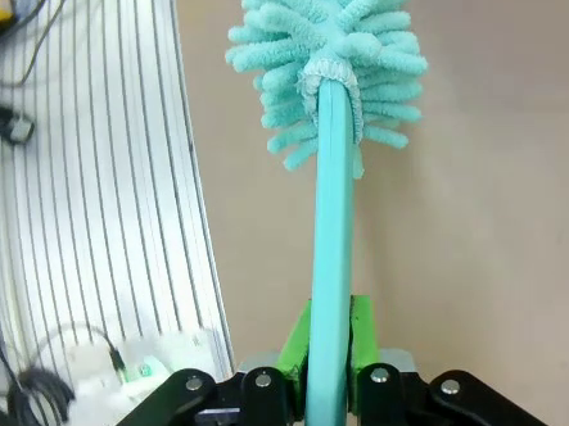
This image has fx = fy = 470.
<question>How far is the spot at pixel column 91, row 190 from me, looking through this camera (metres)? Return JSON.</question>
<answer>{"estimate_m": 0.603}</answer>
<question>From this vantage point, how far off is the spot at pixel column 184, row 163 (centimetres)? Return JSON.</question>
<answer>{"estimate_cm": 56.1}</answer>
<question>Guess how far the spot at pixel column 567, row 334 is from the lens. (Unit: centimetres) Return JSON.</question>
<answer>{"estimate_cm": 30.3}</answer>
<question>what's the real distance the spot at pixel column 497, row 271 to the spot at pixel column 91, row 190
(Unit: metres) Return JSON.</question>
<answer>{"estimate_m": 0.514}</answer>
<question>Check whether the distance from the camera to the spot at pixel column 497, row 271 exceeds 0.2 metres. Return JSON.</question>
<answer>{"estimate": true}</answer>
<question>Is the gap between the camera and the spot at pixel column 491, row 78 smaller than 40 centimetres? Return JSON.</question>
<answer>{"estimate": true}</answer>
